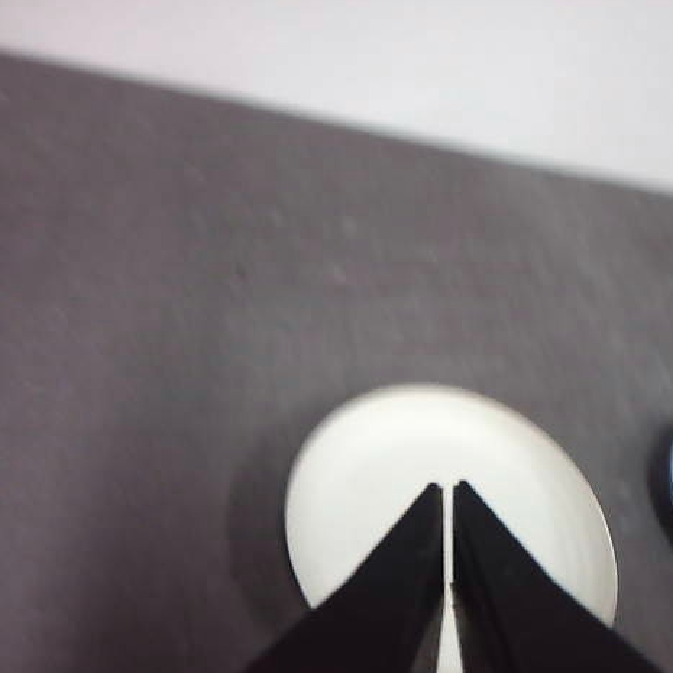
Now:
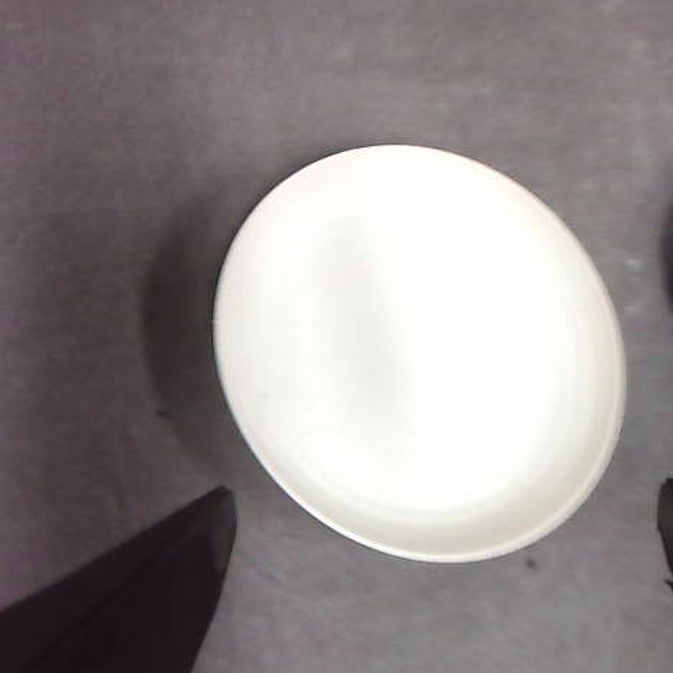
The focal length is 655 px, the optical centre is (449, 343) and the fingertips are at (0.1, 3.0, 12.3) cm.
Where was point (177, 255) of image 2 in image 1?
[250, 478]
